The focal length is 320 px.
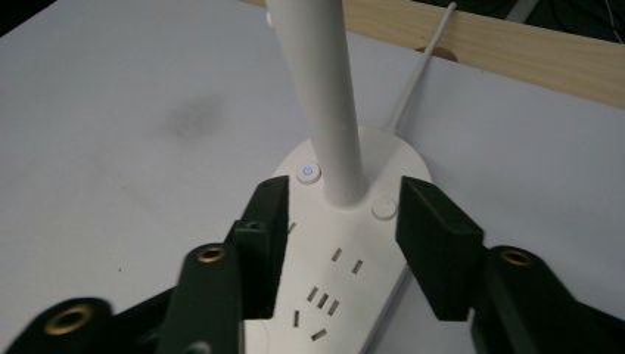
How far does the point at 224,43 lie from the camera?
0.347 metres

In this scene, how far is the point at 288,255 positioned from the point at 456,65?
0.208 m

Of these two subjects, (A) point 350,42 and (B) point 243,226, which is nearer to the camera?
(B) point 243,226

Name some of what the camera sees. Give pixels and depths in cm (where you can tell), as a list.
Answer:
- cord (414, 78)
- lit power button (308, 173): 20.1 cm
- stem (325, 96): 11.4 cm
- wooden strip (518, 50): 26.4 cm

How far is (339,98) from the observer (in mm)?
117

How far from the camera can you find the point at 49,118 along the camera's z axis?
1.133ft

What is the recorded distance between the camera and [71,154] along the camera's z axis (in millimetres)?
308

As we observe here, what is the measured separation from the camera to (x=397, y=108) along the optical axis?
0.797 ft

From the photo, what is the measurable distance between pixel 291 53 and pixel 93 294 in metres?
0.228

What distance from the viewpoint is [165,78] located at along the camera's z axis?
0.337m

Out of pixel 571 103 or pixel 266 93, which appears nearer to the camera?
pixel 571 103

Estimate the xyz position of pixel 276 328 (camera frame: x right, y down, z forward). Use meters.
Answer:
(-0.018, 0.076, 0.159)

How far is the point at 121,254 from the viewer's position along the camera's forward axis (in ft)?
0.779

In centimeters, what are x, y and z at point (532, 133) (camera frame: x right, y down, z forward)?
(15.2, -3.0, 21.8)

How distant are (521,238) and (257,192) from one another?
17.1 cm

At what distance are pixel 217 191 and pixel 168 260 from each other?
0.060 metres

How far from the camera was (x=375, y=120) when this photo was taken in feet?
0.831
